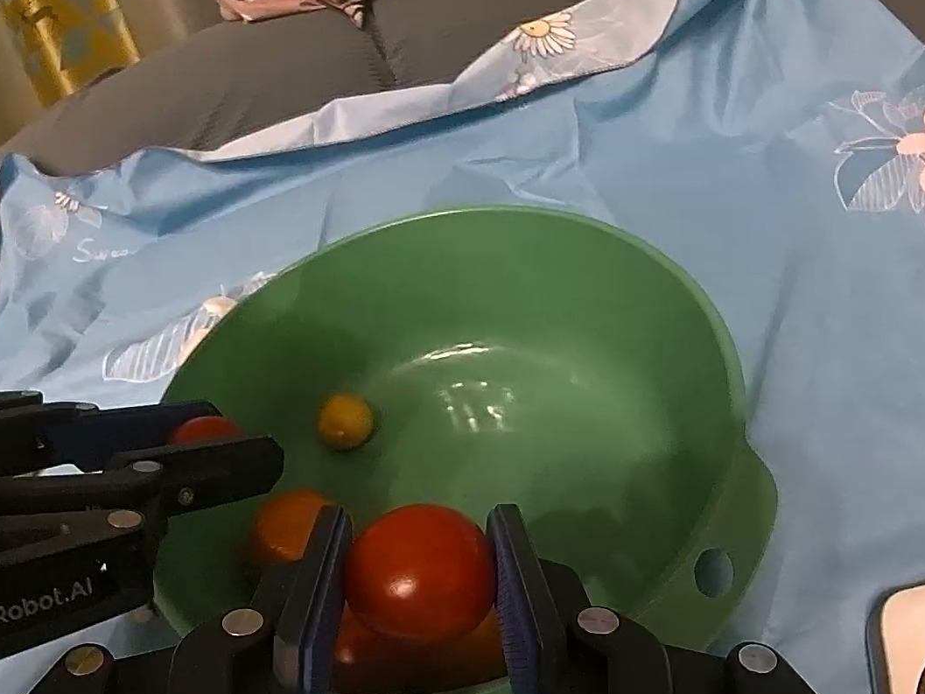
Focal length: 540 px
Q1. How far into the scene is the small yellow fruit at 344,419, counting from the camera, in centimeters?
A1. ~24.5 centimeters

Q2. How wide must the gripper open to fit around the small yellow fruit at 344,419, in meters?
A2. ~0.026 meters

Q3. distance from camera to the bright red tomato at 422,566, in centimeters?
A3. ~9.8 centimeters

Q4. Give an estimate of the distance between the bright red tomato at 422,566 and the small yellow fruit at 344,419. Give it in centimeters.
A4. ~15.2 centimeters

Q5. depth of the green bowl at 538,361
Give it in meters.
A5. ~0.246 meters

